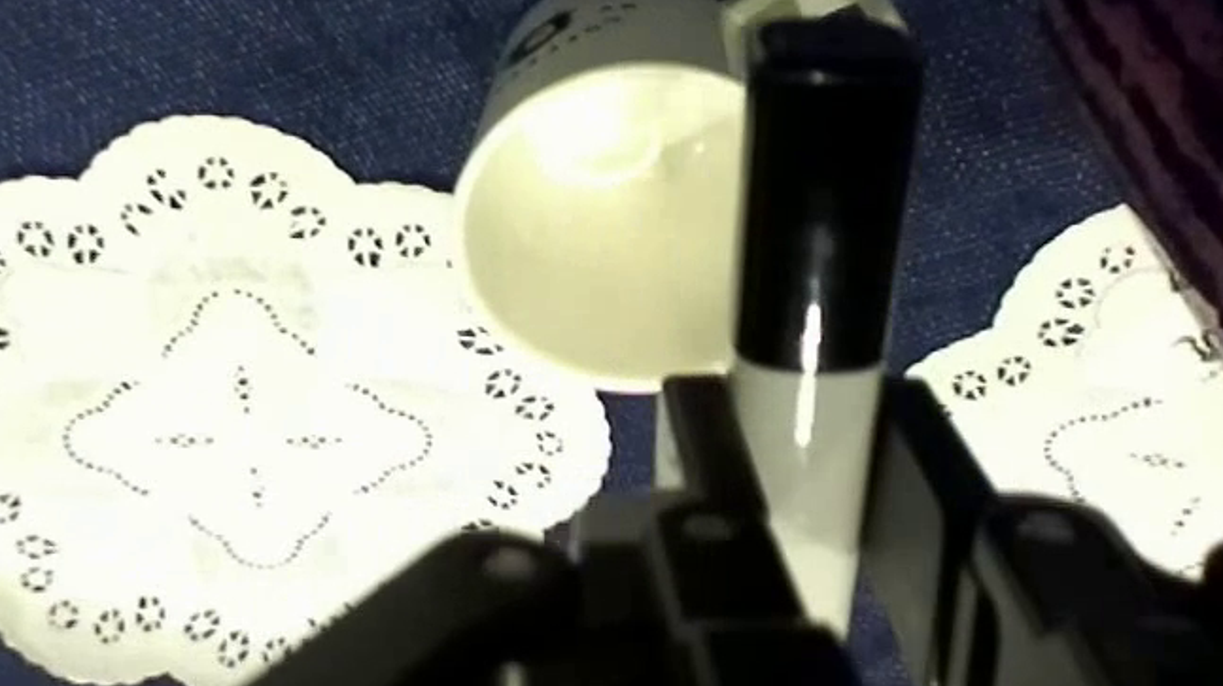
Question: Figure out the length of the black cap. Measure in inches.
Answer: 1.6

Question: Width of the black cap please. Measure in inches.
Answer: 0.7

